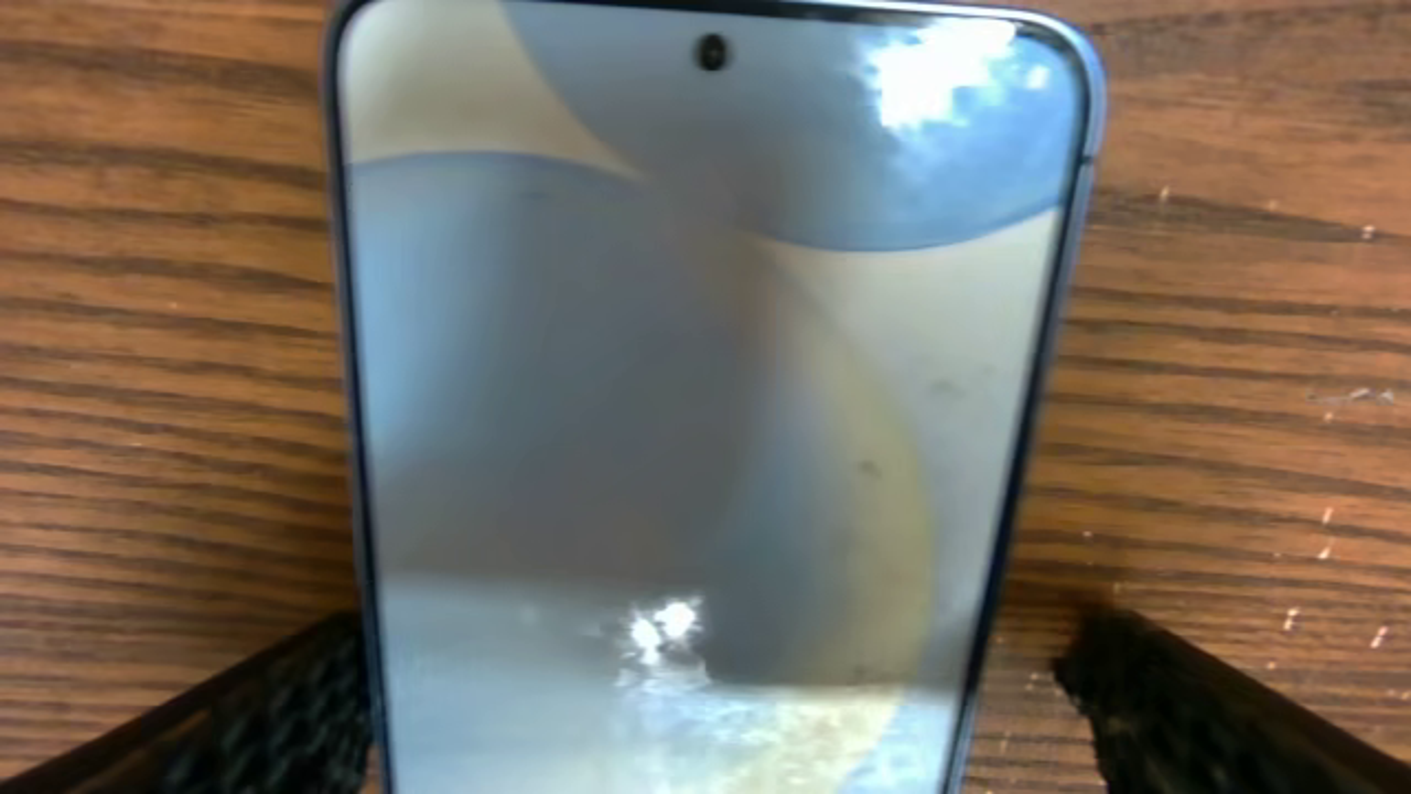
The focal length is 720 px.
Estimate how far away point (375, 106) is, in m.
0.074
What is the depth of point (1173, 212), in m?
0.080
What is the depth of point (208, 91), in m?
0.077
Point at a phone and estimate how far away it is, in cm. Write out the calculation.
Location: (708, 212)
Edge pixels: (351, 397), (1037, 397)
Span in the image = 1037 - 351 = 686 px
Physical span ≈ 8.1 cm
Depth = focal length · physical span / span in the image = 720 · 8.1 / 686 = 8.5 cm
